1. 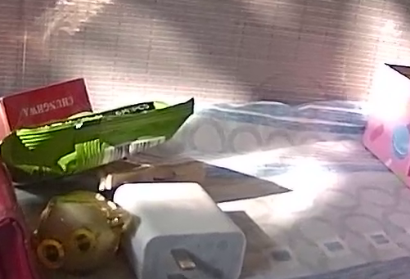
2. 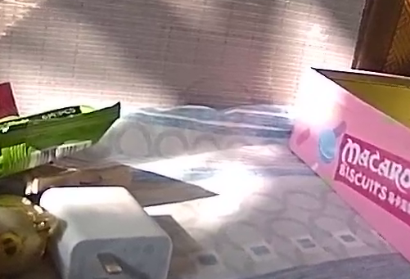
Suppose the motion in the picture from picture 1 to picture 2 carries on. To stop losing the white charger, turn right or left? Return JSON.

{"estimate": "left"}

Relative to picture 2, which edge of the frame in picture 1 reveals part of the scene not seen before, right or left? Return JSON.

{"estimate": "left"}

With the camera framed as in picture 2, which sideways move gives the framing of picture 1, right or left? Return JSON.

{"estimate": "left"}

